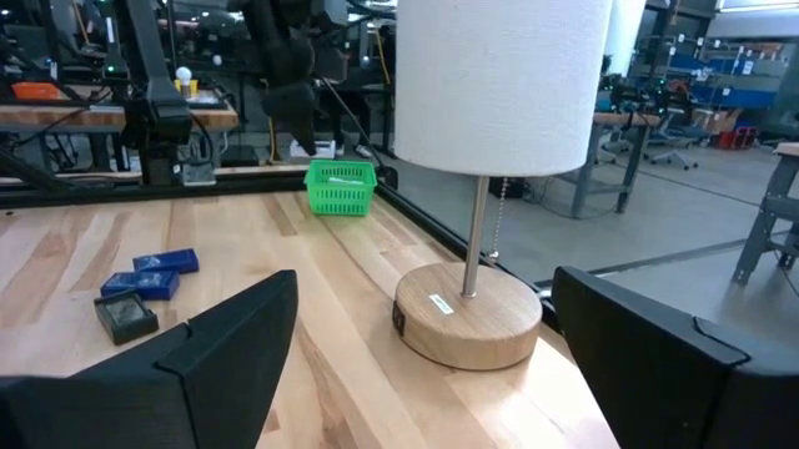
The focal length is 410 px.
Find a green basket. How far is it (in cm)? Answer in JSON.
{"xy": [337, 198], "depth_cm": 64.3}
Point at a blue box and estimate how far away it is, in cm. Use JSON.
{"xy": [154, 284], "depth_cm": 40.0}
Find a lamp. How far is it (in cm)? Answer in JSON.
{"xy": [501, 57], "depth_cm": 25.1}
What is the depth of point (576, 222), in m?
3.219
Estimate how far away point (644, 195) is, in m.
4.058
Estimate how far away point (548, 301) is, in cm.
42.0
